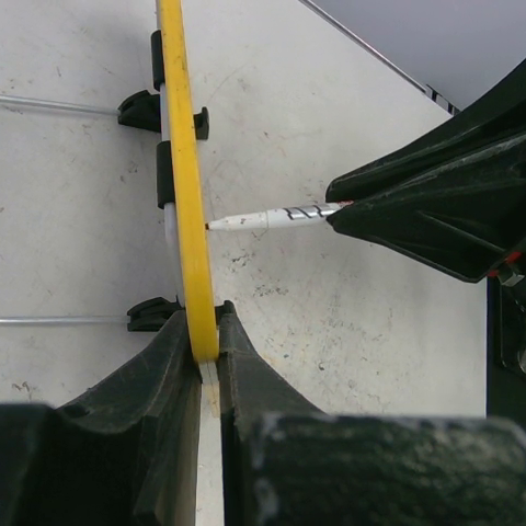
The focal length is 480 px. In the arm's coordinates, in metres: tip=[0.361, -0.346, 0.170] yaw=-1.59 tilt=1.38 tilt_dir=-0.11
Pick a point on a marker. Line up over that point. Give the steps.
Marker: pixel (296, 216)
Where the gripper would land: (95, 407)
Offset right in the picture ≈ 0.059 m
Offset up in the picture ≈ 0.075 m
Picture right, in the arm's axes = (cos(yaw), sin(yaw)) = (cos(-1.59), sin(-1.59)) = (-0.019, -1.000)
Picture up, in the arm's axes = (-sin(yaw), cos(yaw)) = (1.000, -0.019)
Move = offset right × picture right + offset up × picture up = 0.059 × (-0.019, -1.000) + 0.075 × (1.000, -0.019) = (0.074, -0.060) m
Target = tip + move = (0.361, -0.346) + (0.074, -0.060) = (0.435, -0.406) m
Distance to move = √(0.074² + (-0.060)²) = 0.095 m
Lined up before moving (within 0.02 m)? 0.095 ≥ 0.02, so no
